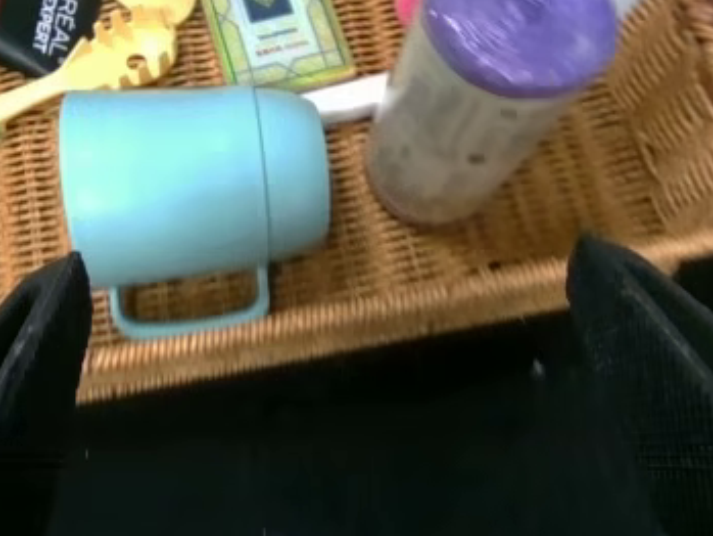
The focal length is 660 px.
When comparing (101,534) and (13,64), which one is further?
(13,64)

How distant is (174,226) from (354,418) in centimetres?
12.0

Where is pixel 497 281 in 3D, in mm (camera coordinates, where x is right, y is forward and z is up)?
(51, 251, -5)

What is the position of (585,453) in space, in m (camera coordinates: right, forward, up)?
(0.100, 0.302, -0.082)

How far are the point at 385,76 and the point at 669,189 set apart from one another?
0.462 ft

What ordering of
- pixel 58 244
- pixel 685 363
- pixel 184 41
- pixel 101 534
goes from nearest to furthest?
1. pixel 685 363
2. pixel 101 534
3. pixel 58 244
4. pixel 184 41

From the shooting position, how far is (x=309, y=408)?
0.963 feet

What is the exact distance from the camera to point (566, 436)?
304 millimetres

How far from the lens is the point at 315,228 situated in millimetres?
261

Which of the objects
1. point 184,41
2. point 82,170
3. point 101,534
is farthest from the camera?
point 184,41

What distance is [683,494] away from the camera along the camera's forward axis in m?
0.096

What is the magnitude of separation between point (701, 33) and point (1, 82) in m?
0.323

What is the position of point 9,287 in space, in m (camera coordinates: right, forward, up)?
(-0.160, 0.288, -0.009)

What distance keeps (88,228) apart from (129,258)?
0.064ft

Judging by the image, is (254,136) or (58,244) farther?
(58,244)

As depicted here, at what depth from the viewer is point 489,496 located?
0.956 ft

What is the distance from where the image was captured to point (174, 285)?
29.7cm

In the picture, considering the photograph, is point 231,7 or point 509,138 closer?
point 509,138

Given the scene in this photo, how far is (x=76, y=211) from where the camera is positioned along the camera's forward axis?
225mm

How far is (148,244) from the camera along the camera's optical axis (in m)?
0.237

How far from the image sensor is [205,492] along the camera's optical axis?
276 mm

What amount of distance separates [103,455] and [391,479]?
12.7cm

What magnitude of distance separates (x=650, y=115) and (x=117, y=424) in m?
0.285
